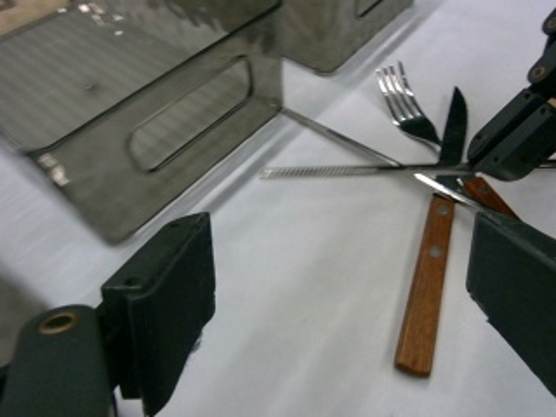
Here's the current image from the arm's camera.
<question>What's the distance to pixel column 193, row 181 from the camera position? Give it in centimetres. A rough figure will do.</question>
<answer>24 cm</answer>
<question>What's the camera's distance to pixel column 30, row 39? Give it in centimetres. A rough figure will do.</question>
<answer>34 cm</answer>
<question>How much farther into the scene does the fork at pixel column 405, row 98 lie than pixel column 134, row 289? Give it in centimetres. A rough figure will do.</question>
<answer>20 cm</answer>
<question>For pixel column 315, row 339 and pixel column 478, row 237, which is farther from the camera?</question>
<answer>Pixel column 315, row 339</answer>
